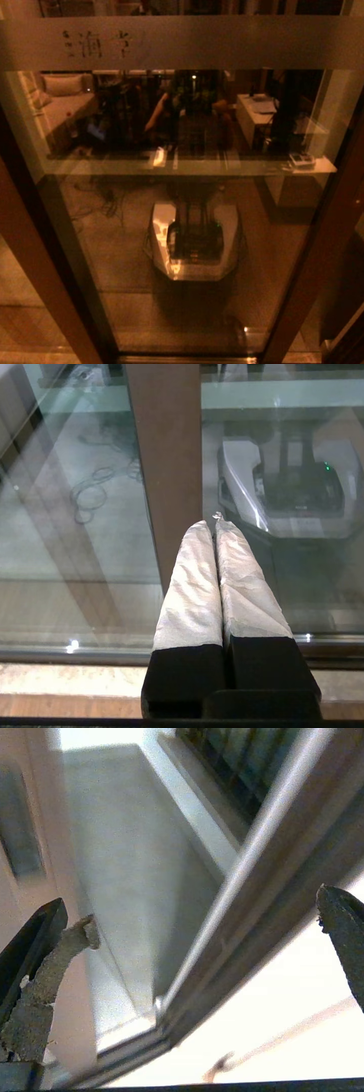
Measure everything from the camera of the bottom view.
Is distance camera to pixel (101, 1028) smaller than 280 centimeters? Yep
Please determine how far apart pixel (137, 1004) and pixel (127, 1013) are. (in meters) About 0.050 meters, straight-line.
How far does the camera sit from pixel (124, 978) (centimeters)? 124.7 centimeters or so.
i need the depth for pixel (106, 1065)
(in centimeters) 108.6 centimeters.
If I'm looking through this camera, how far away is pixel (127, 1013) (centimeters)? Pixel (127, 1013) sits about 119.6 centimeters away.
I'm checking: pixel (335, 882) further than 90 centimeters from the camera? Nope
